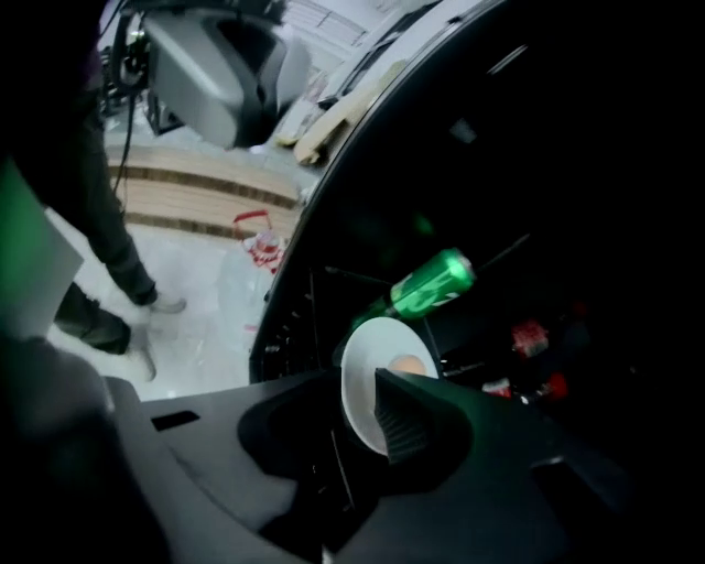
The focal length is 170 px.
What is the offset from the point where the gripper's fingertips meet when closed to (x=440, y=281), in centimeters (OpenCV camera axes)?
(11.9, -5.3, 10.1)

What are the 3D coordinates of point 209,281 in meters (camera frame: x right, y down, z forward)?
(-0.721, 0.000, 0.671)

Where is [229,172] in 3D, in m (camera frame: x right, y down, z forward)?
(-0.971, -0.842, 0.967)

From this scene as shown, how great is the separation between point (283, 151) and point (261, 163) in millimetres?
455

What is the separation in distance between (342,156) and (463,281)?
0.194 meters

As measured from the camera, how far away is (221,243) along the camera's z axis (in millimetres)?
834

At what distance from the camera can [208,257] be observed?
2.417 ft

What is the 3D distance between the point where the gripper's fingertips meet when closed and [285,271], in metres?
0.137

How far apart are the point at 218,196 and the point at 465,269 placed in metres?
1.436

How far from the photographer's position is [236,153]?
3.462 feet

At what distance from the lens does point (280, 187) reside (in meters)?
1.169

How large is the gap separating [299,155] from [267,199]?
0.707 meters

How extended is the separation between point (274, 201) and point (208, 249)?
2.018 ft

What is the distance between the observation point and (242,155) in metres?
1.081

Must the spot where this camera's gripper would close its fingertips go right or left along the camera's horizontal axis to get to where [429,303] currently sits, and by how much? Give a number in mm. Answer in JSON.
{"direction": "right", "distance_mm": 113}

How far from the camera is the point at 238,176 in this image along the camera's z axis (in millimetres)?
988

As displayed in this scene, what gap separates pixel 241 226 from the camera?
895mm

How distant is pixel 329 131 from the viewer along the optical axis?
1.134m

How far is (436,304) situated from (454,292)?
0.033m

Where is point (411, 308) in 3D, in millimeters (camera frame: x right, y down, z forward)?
(85, 42, 244)

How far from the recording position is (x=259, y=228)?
969 millimetres
